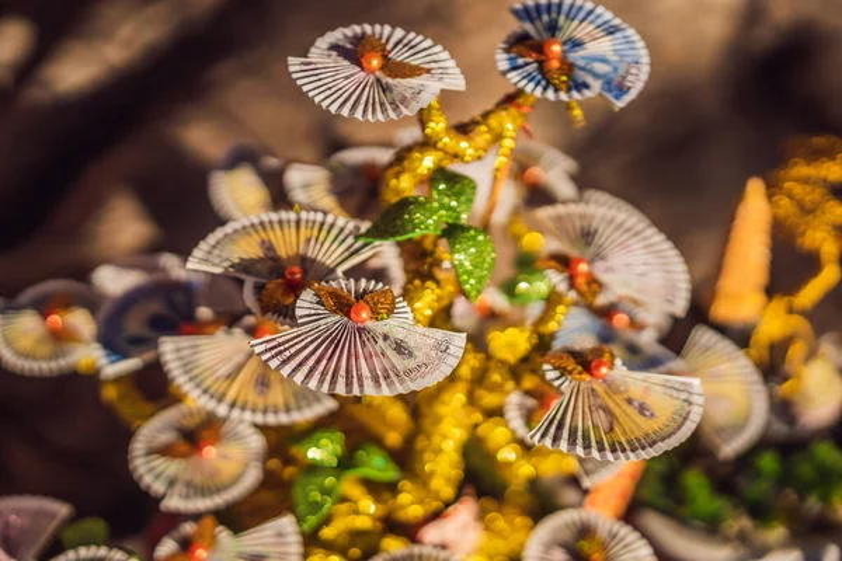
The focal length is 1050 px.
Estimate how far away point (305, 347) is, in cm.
38.4
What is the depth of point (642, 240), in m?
0.500
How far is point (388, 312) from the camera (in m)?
0.391
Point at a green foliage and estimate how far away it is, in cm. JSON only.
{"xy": [470, 257], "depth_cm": 43.3}
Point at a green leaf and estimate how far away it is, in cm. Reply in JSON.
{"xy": [406, 220], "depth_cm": 42.9}
